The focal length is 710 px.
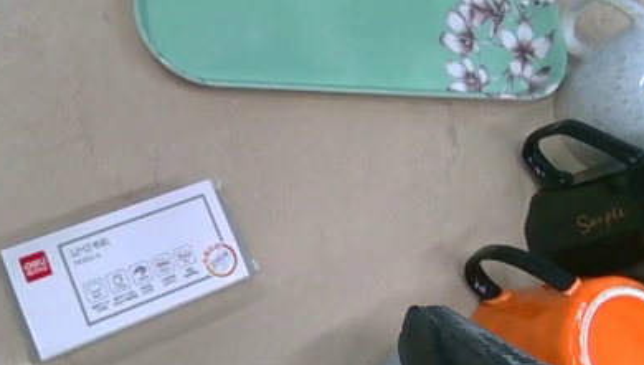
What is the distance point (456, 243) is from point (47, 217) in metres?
0.251

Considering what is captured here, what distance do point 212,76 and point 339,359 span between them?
0.590 ft

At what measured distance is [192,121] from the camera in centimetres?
40.7

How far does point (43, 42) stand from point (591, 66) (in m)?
0.350

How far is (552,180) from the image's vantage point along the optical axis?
0.490 meters

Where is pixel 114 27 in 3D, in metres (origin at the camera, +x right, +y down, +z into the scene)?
(-0.121, -0.090, 0.404)

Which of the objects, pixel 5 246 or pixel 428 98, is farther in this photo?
pixel 428 98

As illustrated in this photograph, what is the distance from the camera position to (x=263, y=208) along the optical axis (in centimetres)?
41.1

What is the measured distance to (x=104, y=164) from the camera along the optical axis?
1.240 feet

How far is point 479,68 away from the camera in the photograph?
507 millimetres

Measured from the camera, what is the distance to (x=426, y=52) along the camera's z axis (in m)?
0.491

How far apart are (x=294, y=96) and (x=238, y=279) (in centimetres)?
13.6

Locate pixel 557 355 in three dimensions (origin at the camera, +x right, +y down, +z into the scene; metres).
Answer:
(0.119, 0.089, 0.375)

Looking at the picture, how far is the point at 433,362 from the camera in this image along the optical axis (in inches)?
5.53

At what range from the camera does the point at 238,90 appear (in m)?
0.426

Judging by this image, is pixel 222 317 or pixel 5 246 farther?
pixel 222 317

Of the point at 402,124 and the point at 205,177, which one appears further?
the point at 402,124

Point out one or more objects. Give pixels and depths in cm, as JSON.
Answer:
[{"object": "white box", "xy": [127, 266], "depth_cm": 33.3}]
